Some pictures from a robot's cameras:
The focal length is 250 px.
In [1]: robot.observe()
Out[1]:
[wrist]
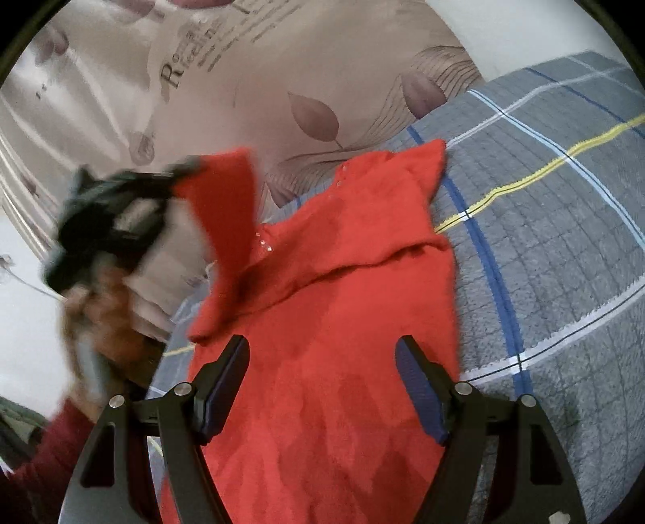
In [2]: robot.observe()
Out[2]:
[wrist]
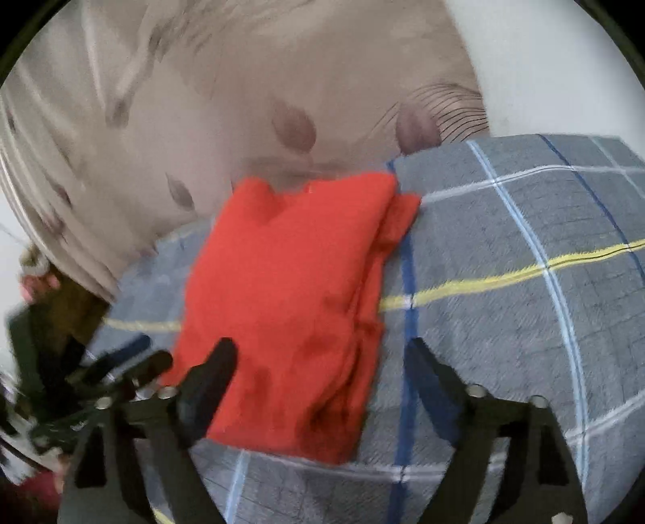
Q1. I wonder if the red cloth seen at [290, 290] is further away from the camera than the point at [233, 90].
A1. no

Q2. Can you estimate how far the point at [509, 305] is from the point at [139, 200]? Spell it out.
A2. sixty-six centimetres

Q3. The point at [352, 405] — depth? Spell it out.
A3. twelve centimetres

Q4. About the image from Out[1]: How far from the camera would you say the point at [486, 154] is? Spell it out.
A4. sixteen centimetres

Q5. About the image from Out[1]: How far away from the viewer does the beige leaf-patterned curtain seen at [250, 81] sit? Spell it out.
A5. twenty-four centimetres

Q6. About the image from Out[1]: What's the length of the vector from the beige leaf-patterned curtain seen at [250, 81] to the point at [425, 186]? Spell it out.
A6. twenty-six centimetres

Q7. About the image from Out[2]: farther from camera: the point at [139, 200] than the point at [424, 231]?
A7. yes

